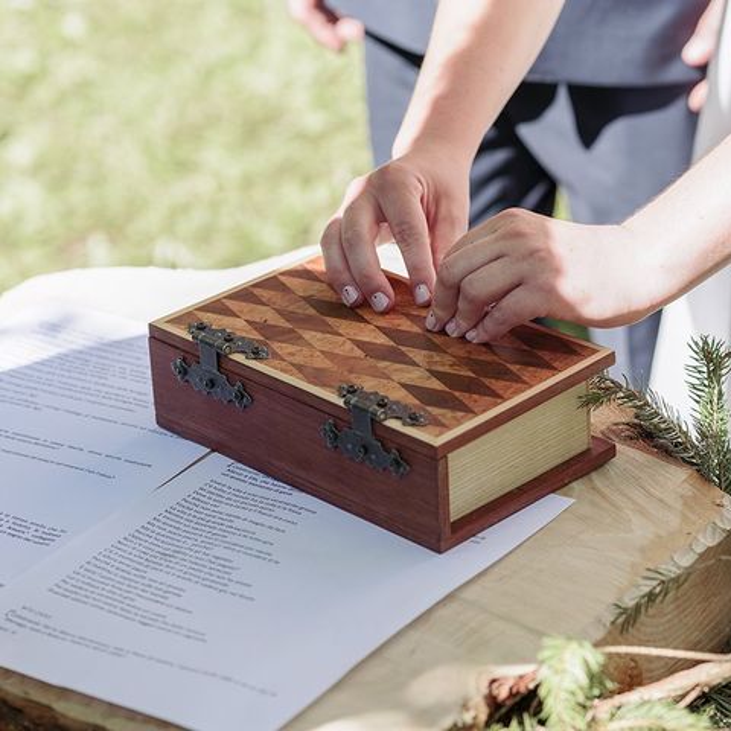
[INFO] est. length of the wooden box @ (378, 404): 0.251 m.
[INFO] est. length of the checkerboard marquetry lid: 0.242 m.
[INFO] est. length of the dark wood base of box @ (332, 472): 0.221 m.
